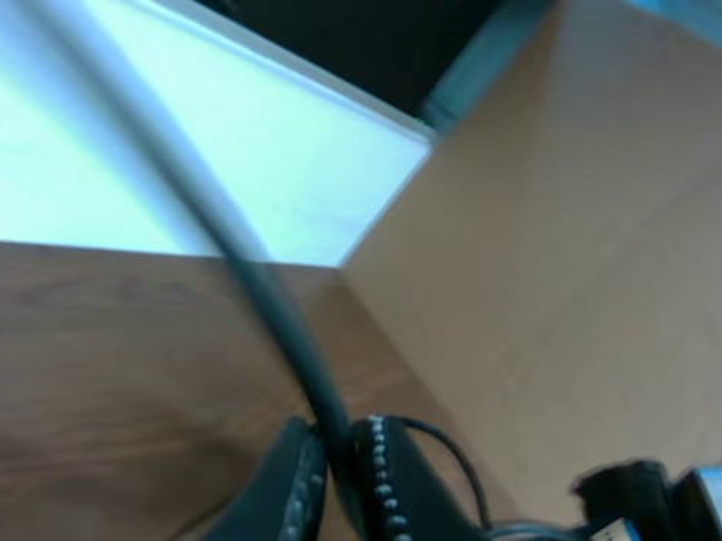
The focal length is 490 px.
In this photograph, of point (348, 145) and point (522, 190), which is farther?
point (522, 190)

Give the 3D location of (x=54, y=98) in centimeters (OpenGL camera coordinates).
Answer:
(-35.0, 19.7, -54.1)

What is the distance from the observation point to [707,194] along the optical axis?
0.788 metres

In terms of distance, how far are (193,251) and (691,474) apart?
78.3 centimetres

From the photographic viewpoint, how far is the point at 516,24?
1021 mm

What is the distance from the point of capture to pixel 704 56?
0.804 metres

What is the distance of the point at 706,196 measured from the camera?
0.789 meters

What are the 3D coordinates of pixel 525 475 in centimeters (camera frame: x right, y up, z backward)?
(30.2, -37.8, -90.6)

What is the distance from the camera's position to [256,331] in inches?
32.33

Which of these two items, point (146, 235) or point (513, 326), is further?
point (513, 326)

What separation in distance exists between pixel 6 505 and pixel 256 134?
55.7cm

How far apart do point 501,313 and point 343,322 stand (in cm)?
31.7

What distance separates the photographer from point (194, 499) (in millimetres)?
532

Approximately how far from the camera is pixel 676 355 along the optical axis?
0.795 meters

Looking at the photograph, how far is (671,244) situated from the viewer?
810 mm

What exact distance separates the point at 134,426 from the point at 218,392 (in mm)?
133

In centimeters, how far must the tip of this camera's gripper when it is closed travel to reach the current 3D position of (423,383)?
97.3

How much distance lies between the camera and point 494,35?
1.048 metres

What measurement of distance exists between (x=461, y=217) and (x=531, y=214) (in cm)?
14.3

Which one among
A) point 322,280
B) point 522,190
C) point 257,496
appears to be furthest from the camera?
point 322,280

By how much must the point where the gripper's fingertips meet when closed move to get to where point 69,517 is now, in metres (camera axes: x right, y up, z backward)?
(-0.268, -0.197, -0.347)

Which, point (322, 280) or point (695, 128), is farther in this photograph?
point (322, 280)

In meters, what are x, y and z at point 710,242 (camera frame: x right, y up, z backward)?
(0.550, 0.044, -0.781)

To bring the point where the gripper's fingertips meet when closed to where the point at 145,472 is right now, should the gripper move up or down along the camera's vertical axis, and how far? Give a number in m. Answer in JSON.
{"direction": "down", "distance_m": 0.186}

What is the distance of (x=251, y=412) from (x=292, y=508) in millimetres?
652

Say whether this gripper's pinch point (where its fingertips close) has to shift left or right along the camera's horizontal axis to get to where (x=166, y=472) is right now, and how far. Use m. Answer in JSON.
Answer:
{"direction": "left", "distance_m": 0.213}

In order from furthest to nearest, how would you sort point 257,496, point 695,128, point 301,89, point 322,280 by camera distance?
point 322,280 → point 695,128 → point 301,89 → point 257,496
